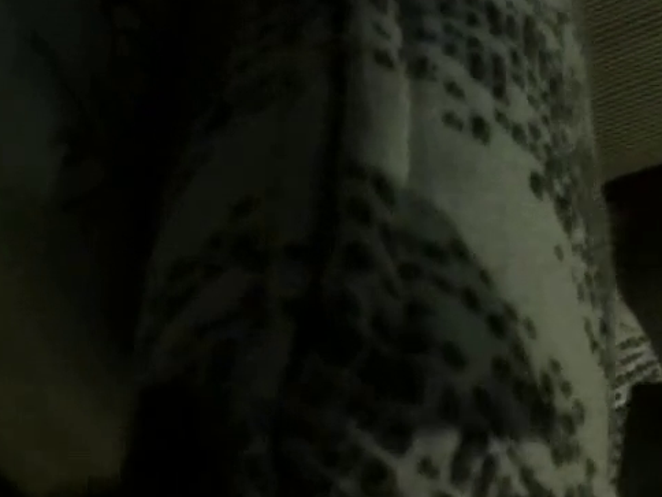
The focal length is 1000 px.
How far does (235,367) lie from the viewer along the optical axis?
14.3 cm

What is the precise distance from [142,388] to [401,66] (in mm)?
77

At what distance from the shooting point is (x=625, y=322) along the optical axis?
0.663 m

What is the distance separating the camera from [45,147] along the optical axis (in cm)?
21.4

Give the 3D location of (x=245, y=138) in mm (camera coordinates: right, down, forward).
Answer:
(-16, -20, 181)

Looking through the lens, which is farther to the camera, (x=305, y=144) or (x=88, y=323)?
(x=88, y=323)

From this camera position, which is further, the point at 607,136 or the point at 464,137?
the point at 607,136

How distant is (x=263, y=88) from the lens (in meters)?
0.188

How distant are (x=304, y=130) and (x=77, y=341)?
85mm

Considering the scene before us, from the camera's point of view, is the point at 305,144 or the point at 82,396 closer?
the point at 305,144

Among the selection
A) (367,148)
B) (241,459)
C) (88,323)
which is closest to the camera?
(241,459)

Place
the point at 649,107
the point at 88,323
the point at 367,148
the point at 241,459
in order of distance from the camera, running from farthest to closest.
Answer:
the point at 649,107, the point at 88,323, the point at 367,148, the point at 241,459

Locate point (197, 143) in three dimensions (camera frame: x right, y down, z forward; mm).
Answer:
(-26, -20, 195)

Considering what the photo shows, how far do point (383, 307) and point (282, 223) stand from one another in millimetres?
22

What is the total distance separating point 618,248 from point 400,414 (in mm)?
655

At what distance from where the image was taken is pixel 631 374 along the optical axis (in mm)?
642

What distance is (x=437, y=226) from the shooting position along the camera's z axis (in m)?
0.167

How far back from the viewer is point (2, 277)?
210 millimetres

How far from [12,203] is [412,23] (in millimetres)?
89

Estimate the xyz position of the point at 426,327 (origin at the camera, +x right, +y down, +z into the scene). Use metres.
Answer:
(0.014, 0.012, 0.153)

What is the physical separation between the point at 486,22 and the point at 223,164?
0.071 m

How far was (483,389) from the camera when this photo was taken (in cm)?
15.6

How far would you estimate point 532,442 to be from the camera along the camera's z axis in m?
0.162
